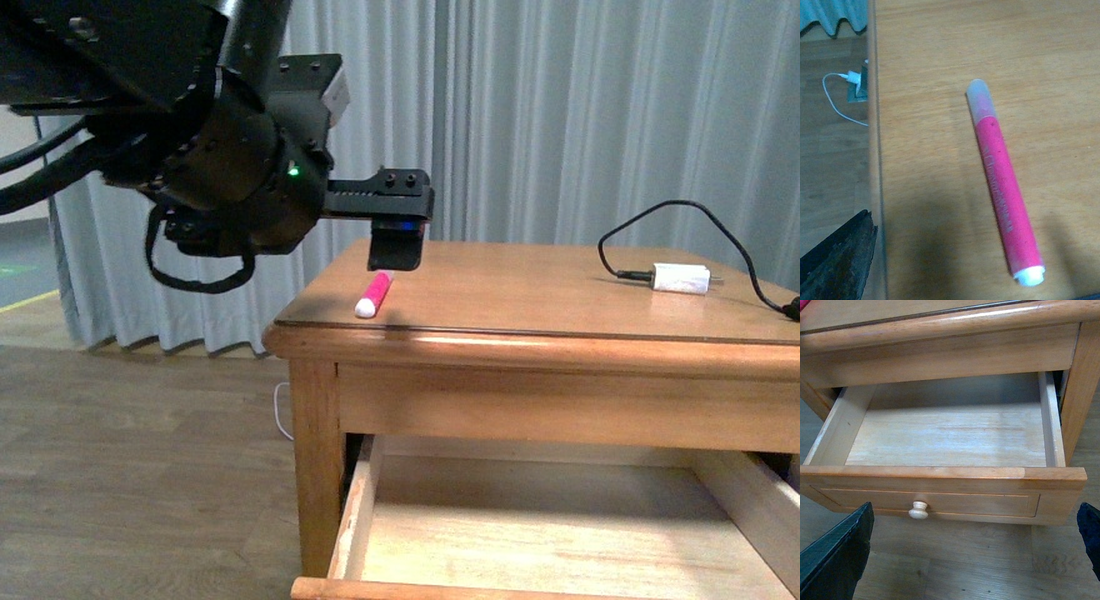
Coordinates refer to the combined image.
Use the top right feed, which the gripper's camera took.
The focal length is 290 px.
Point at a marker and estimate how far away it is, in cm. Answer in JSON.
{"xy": [1004, 183], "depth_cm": 15.4}
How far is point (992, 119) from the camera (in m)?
0.179
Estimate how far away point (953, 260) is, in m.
0.145
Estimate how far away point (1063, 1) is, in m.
0.290
